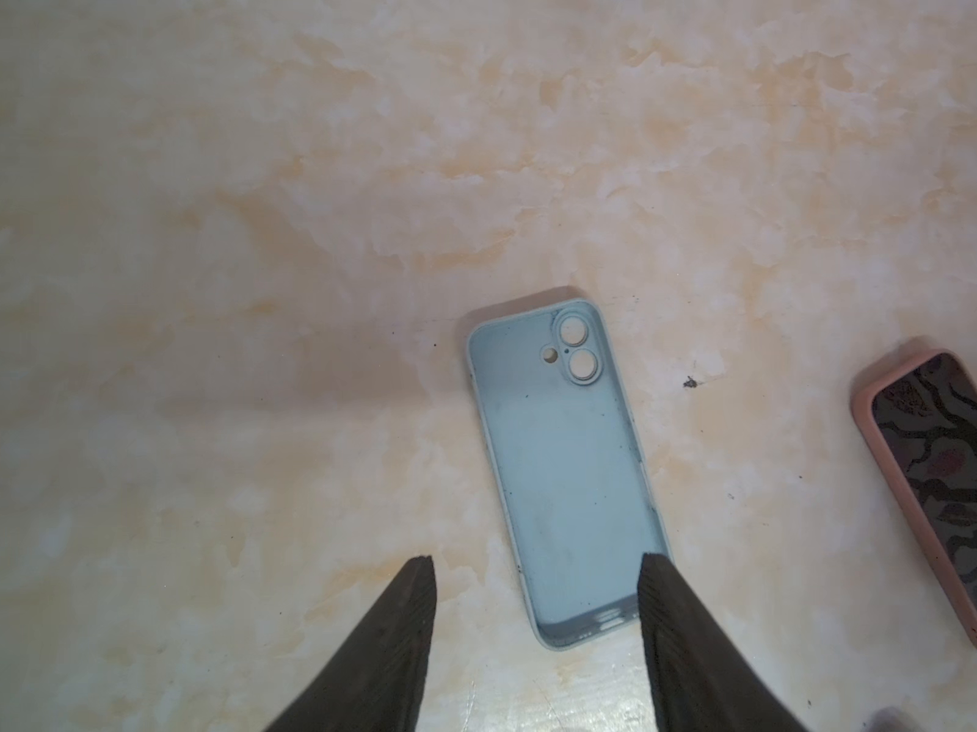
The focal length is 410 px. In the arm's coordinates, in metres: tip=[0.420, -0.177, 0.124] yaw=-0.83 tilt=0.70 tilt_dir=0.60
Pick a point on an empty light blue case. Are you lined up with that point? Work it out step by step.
Empty light blue case: at (566, 468)
Going straight down, the gripper lands at: (504, 512)
Offset right in the picture ≈ 0.032 m
Offset up in the picture ≈ 0.018 m
Picture right, in the arm's axes = (cos(yaw), sin(yaw)) = (cos(-0.83), sin(-0.83)) = (0.675, -0.738)
Picture up, in the arm's axes = (-sin(yaw), cos(yaw)) = (0.738, 0.675)
Move = offset right × picture right + offset up × picture up = 0.032 × (0.675, -0.738) + 0.018 × (0.738, 0.675) = (0.035, -0.011) m
New position = tip + move = (0.420, -0.177) + (0.035, -0.011) = (0.455, -0.188) m
Distance to move = √(0.035² + (-0.011)²) = 0.037 m
Lined up (within 0.02 m)? 0.037 ≥ 0.02, so no
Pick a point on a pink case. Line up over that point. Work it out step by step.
Pink case: at (969, 507)
Going straight down, the gripper lands at: (504, 512)
Offset right in the picture ≈ 0.255 m
Offset up in the picture ≈ -0.004 m
Picture right, in the arm's axes = (cos(yaw), sin(yaw)) = (cos(-0.83), sin(-0.83)) = (0.675, -0.738)
Picture up, in the arm's axes = (-sin(yaw), cos(yaw)) = (0.738, 0.675)
Move = offset right × picture right + offset up × picture up = 0.255 × (0.675, -0.738) + (-0.004) × (0.738, 0.675) = (0.169, -0.191) m
New position = tip + move = (0.420, -0.177) + (0.169, -0.191) = (0.589, -0.368) m
Distance to move = √(0.169² + (-0.191)²) = 0.255 m
Lined up to begin with (within 0.02 m)? 0.255 ≥ 0.02, so no
